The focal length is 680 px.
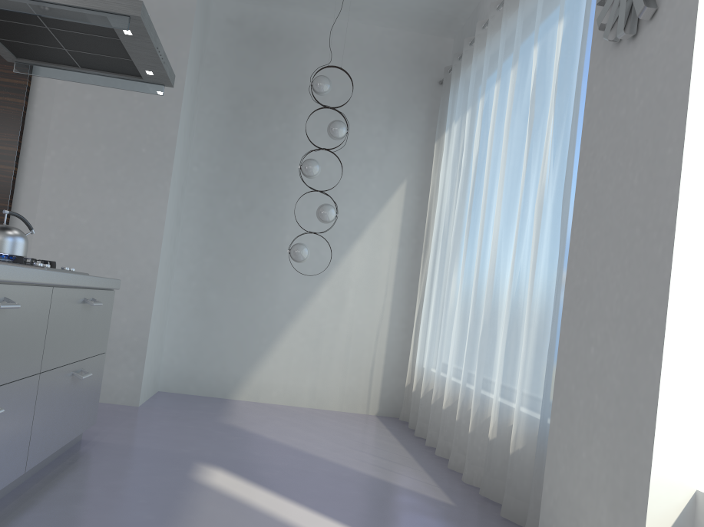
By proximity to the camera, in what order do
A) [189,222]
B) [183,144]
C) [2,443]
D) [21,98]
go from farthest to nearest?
[189,222] > [183,144] > [21,98] > [2,443]

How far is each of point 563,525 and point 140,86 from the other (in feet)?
10.1

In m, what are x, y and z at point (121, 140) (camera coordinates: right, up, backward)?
(-1.72, 0.92, -5.07)

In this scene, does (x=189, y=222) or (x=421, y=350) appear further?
(x=189, y=222)

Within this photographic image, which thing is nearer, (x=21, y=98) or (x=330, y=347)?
(x=21, y=98)

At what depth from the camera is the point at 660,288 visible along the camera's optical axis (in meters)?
2.12

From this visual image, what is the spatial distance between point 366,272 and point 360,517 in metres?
3.28

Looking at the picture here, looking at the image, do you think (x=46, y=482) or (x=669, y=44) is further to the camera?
(x=46, y=482)

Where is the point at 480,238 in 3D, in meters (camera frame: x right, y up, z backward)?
(0.80, 0.15, -4.25)

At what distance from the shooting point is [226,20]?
6.08 m

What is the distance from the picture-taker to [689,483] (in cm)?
204

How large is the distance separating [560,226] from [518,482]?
121 cm

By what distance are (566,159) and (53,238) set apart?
3664 millimetres

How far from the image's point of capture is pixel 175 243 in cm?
571

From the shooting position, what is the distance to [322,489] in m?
3.37

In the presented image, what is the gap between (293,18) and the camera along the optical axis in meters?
6.15

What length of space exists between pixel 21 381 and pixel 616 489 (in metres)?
2.14

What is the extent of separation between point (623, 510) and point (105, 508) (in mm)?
1924

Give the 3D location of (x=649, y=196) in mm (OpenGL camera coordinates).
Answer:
(982, 220, -2255)

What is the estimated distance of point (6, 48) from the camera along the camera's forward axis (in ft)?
11.8

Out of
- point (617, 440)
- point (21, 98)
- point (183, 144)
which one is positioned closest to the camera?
point (617, 440)

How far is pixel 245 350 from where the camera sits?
5.94m

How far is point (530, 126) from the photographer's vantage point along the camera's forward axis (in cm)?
362
